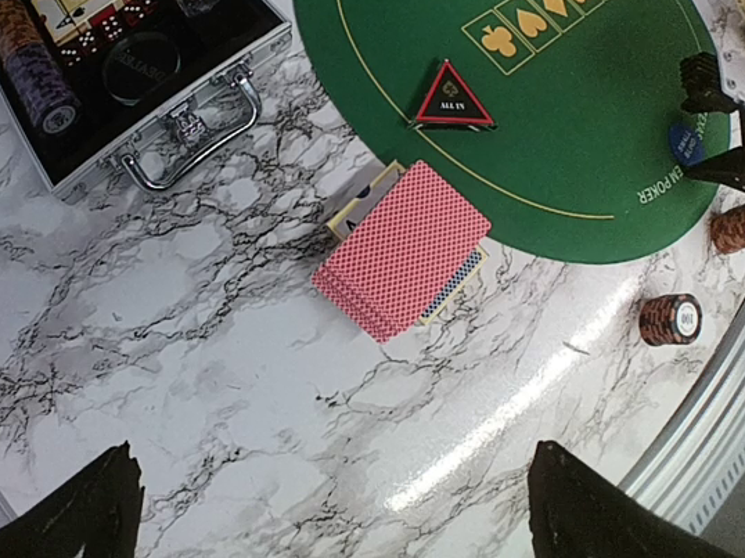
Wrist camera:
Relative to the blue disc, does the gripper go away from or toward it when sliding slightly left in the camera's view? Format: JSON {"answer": "away from"}
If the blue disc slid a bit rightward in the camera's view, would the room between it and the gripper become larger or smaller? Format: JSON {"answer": "larger"}
